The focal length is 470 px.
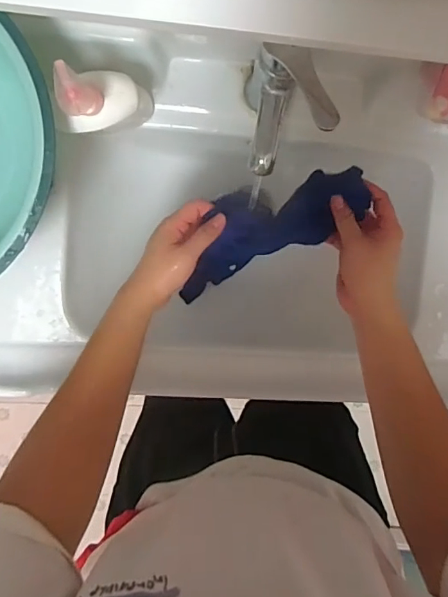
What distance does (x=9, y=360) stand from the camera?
639mm

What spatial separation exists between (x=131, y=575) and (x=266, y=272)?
0.447 m

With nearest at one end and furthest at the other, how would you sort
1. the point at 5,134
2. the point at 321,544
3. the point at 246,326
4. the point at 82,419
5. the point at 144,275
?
the point at 321,544 → the point at 82,419 → the point at 144,275 → the point at 5,134 → the point at 246,326

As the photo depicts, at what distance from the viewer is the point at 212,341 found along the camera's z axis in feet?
2.397

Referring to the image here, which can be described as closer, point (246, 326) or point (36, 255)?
point (36, 255)

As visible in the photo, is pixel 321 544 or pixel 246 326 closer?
pixel 321 544

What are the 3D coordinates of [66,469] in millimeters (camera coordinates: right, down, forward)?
(-132, 141, 431)

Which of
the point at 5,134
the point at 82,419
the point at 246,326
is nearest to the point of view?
the point at 82,419

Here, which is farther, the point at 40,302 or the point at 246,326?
the point at 246,326

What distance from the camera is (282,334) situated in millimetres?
726

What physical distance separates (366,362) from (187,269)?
214mm

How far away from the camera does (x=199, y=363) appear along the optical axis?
0.733 m

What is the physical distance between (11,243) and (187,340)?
33.4cm

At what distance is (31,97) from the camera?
1.373 ft

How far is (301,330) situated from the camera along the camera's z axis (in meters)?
0.718

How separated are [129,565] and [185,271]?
257mm

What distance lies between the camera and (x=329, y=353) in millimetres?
711

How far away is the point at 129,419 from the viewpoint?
843 mm

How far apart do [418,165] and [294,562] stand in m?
0.495

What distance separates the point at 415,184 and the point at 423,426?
333mm

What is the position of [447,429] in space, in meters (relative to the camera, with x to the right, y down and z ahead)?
(0.216, 0.123, 0.455)

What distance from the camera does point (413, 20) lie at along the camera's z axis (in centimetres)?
27.5

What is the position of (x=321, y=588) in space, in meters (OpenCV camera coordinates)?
(0.065, 0.185, 0.327)
